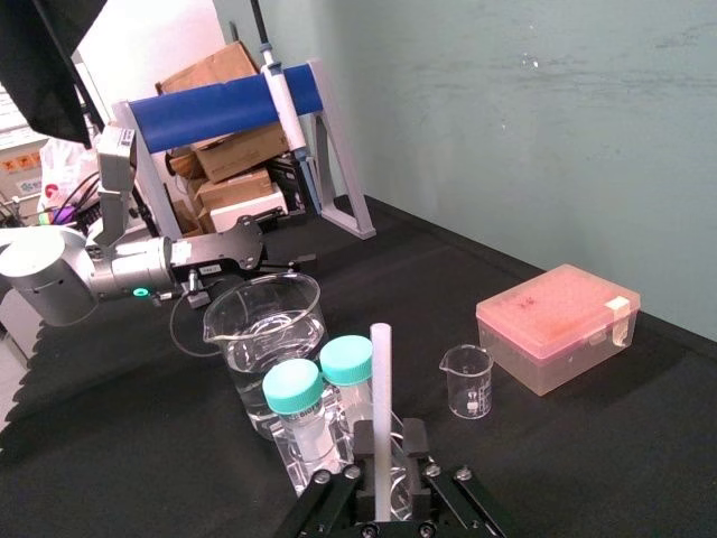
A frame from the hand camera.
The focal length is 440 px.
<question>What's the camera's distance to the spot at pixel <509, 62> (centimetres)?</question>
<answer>81.4 centimetres.</answer>
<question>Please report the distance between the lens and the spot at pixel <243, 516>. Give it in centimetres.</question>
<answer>32.0 centimetres.</answer>
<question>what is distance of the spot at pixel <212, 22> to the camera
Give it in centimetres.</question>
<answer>237.7 centimetres.</answer>
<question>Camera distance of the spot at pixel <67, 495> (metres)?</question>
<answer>0.367 metres.</answer>
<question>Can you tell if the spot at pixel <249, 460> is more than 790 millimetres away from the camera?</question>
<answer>No.</answer>
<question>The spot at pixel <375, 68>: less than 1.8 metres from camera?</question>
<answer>Yes.</answer>
